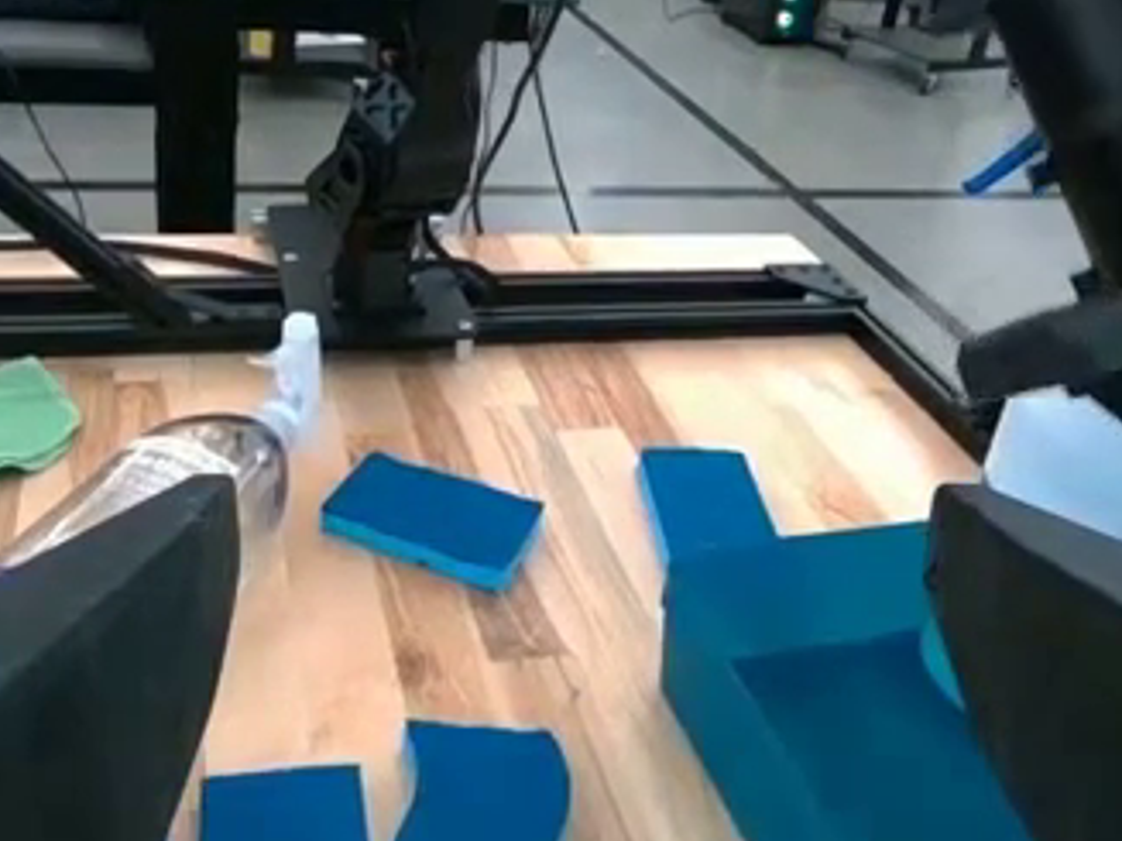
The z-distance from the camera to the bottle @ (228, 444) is 54.0 cm.
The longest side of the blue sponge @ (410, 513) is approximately 11.0 cm.
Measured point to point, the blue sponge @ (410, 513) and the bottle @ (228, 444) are 11.2 cm apart.
